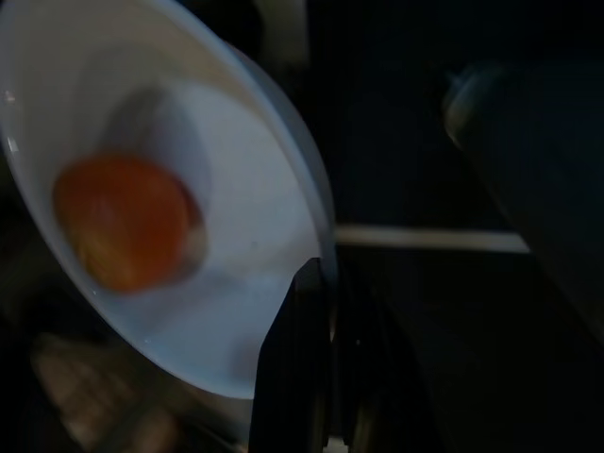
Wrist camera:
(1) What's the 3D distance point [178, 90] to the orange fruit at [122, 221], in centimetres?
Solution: 5.2 cm
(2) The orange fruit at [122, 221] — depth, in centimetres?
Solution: 14.1 cm
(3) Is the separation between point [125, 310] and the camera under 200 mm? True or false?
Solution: true
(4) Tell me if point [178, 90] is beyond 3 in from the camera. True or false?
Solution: true
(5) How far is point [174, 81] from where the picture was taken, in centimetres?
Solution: 13.0 cm
